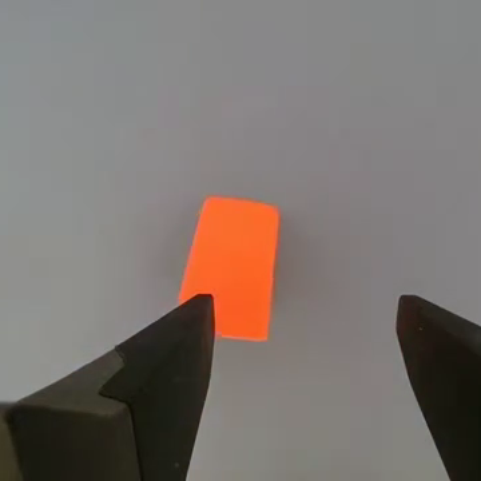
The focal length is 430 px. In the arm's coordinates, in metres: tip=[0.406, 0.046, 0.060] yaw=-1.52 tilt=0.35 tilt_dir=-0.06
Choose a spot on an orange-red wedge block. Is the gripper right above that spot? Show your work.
Orange-red wedge block: at (233, 249)
Spot straight below the gripper: (286, 291)
Error right in the picture ≈ -0.020 m
Error up in the picture ≈ 0.018 m
Picture right, in the arm's axes = (cos(yaw), sin(yaw)) = (cos(-1.52), sin(-1.52)) = (0.051, -0.999)
Picture up, in the arm's axes = (-sin(yaw), cos(yaw)) = (0.999, 0.051)
Move = error right × picture right + error up × picture up = -0.020 × (0.051, -0.999) + 0.018 × (0.999, 0.051) = (0.017, 0.021) m
New position = tip + move = (0.406, 0.046) + (0.017, 0.021) = (0.423, 0.067) m
Distance to move = √(0.017² + 0.021²) = 0.027 m
Lined up (within 0.02 m)? 0.027 ≥ 0.02, so no
